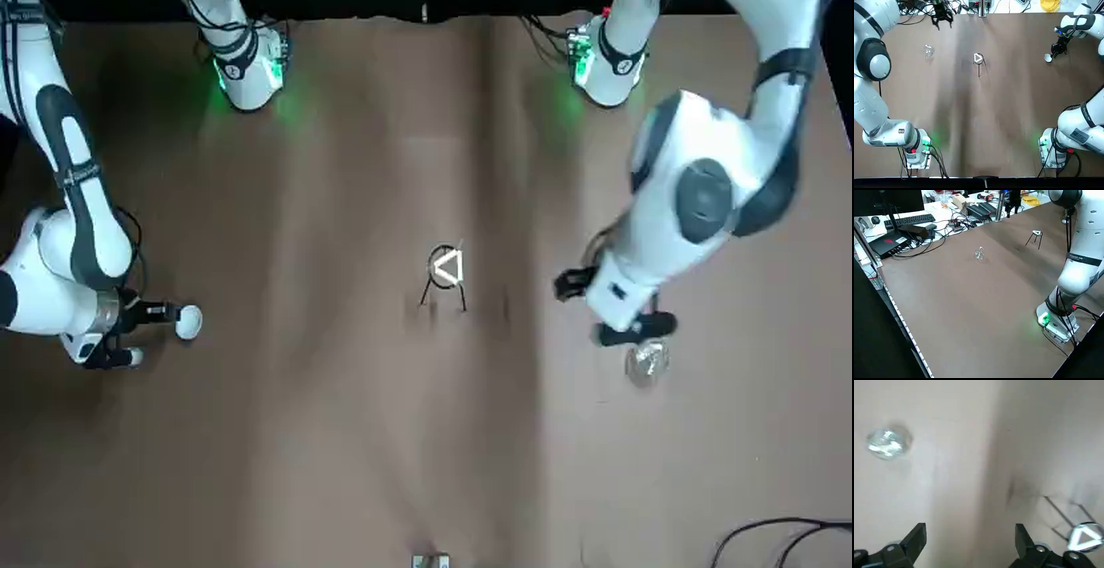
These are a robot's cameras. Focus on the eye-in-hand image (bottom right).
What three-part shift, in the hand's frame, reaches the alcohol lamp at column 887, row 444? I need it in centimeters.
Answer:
24.3 cm left, 10.2 cm up and 25.8 cm forward, relative to the hand.
